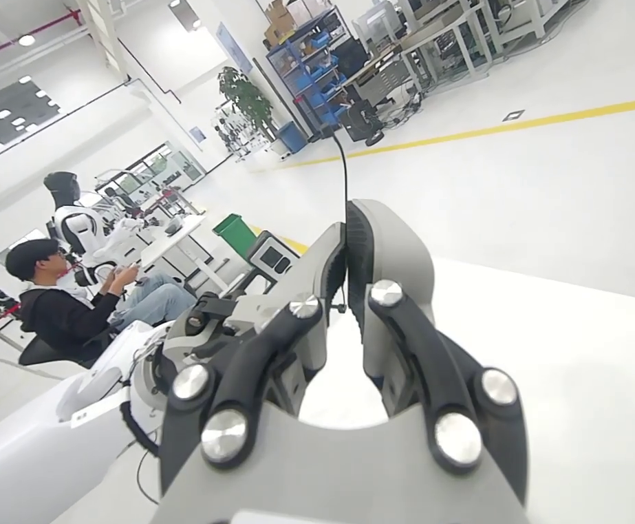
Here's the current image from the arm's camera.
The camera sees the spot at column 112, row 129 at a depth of 5.42m.
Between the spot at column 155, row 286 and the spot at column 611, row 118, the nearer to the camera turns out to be the spot at column 611, row 118.
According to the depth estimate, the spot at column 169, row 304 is 2.13m from the camera.
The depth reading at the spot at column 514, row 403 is 0.07m.
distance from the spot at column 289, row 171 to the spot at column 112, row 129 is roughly 3.43m
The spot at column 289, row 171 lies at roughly 4.52m from the camera.
